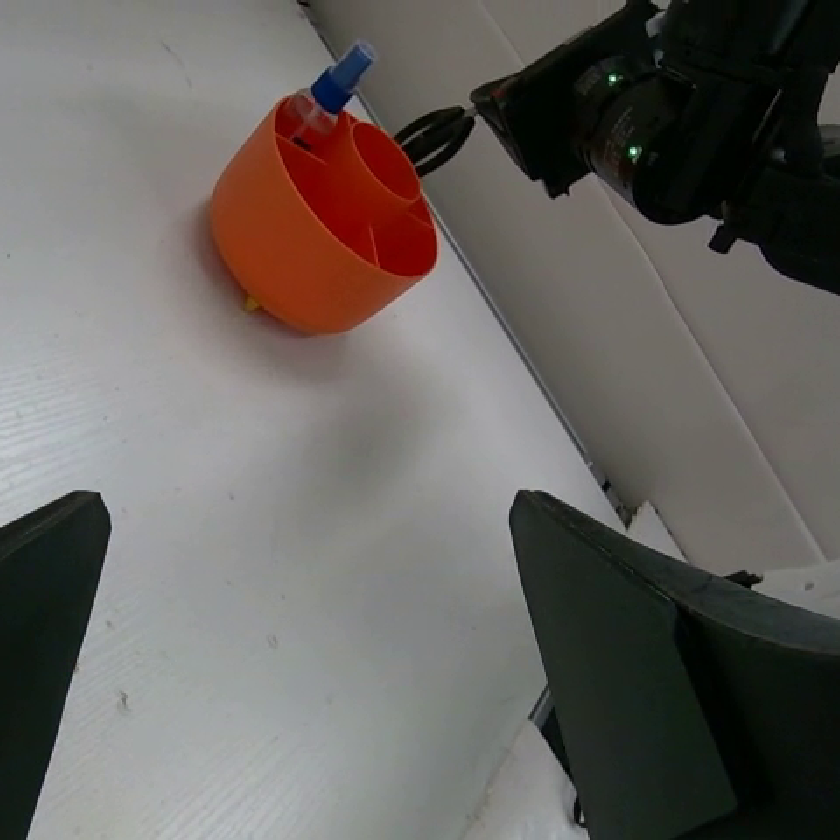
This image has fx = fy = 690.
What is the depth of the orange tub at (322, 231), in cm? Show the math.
Physical size ≈ 14.0 cm
Edges: (245, 142), (397, 294)
Apparent size = √((397 - 245)² + (294 - 142)²) = 215 px
Depth = focal length × physical size / apparent size = 690 × 14.0 / 215 = 44.9 cm
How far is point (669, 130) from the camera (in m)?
0.306
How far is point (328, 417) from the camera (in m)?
0.482
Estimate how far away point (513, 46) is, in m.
0.702
